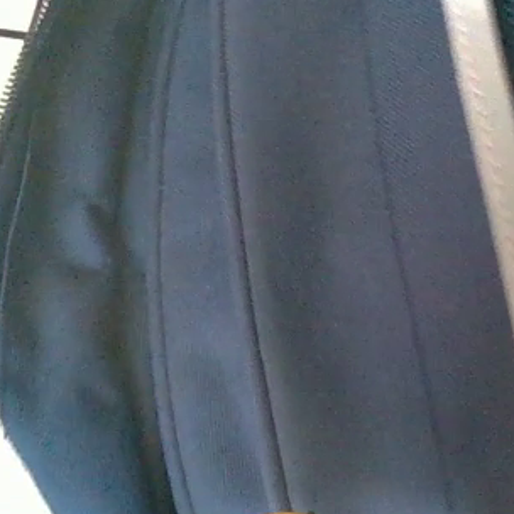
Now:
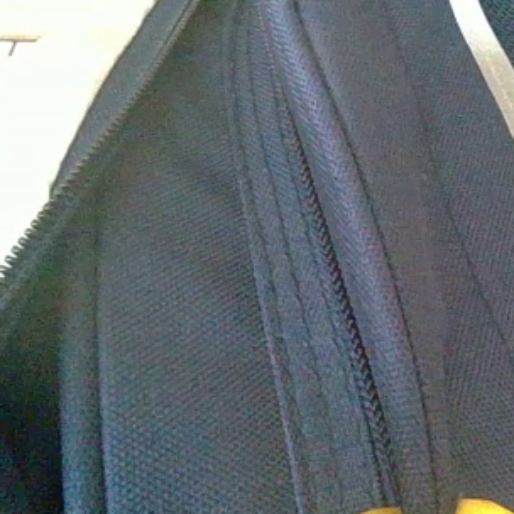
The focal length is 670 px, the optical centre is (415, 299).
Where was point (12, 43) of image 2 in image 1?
out of view
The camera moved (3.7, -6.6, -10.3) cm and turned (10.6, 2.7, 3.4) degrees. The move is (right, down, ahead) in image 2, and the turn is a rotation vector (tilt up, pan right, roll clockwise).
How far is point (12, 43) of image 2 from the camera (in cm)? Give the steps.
Same point in image 1: out of view, so can't triangulate
Depth by eye ≈ 46.7 cm
